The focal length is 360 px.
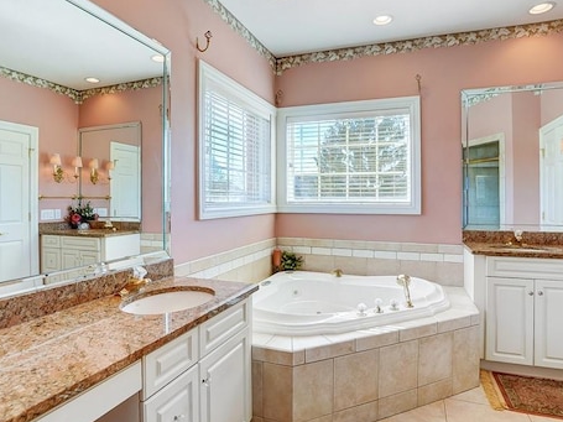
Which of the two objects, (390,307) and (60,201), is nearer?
(60,201)

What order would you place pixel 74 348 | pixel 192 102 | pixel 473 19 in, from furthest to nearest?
1. pixel 473 19
2. pixel 192 102
3. pixel 74 348

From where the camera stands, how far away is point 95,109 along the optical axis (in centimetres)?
173

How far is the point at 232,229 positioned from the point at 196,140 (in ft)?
2.67

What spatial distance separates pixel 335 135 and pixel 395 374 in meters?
2.20

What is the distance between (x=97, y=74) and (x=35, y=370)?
1.36 metres

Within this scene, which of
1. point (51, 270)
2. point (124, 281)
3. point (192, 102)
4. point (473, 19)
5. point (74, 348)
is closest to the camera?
point (74, 348)

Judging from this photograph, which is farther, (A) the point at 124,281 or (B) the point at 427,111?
(B) the point at 427,111

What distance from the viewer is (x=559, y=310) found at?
262 centimetres

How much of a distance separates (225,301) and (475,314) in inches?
72.9

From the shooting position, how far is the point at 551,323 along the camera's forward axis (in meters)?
2.64

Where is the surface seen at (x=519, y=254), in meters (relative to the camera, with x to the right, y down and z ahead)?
(1.73, 0.31, 2.67)

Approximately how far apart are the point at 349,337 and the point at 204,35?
7.20 feet

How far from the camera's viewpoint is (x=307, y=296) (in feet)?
11.0

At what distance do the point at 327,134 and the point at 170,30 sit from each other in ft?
6.09

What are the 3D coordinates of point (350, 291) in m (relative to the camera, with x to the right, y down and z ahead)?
(0.62, 0.72, 3.27)

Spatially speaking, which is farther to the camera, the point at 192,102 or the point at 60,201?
the point at 192,102

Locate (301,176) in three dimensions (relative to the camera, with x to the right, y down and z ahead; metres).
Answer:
(0.20, -0.36, 3.72)

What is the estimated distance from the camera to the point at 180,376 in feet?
4.49

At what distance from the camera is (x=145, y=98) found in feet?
6.60

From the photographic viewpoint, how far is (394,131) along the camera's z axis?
134 inches

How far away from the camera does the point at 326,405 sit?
2054 millimetres

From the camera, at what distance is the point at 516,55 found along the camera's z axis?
3070mm
